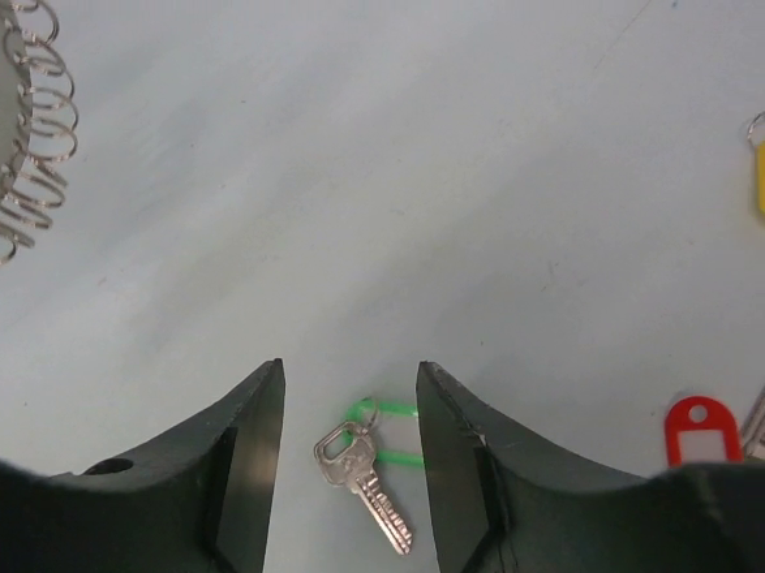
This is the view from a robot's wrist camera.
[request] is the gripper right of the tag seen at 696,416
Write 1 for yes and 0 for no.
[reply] 0
